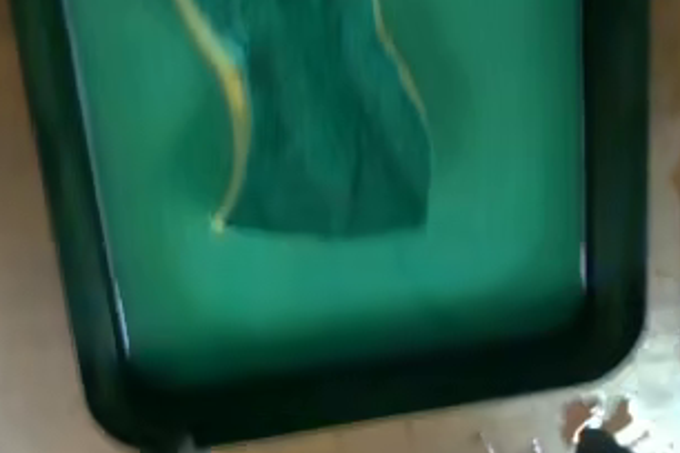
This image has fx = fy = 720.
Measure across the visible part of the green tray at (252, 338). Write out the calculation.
Physical size ≈ 18.9 cm
Edges: (36, 131), (645, 131)
Size in the image = 645 - 36 = 609 px
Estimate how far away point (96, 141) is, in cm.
23.8
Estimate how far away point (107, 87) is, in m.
0.235
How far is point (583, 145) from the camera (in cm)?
26.8
